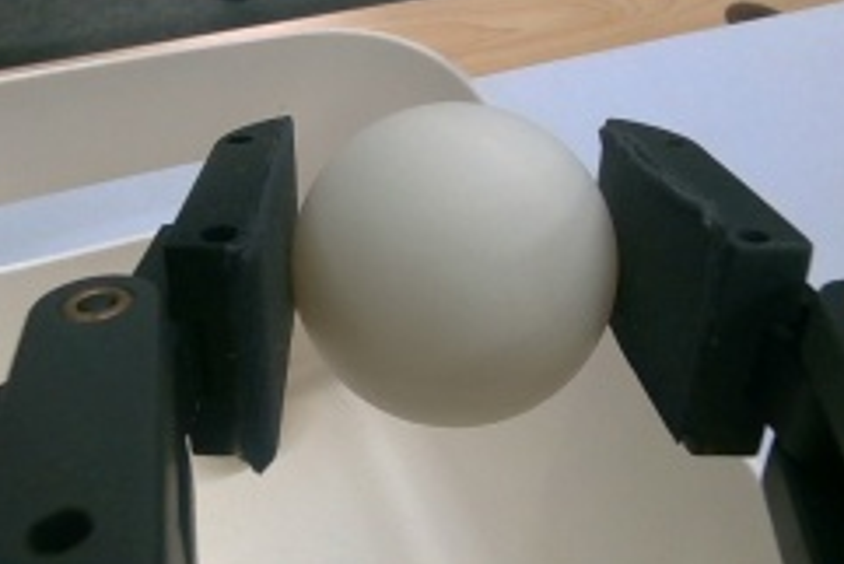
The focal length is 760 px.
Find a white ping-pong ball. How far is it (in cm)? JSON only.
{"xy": [453, 253], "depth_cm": 9.8}
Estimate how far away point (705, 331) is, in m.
0.085
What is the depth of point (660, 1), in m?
0.523
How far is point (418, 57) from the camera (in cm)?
19.0
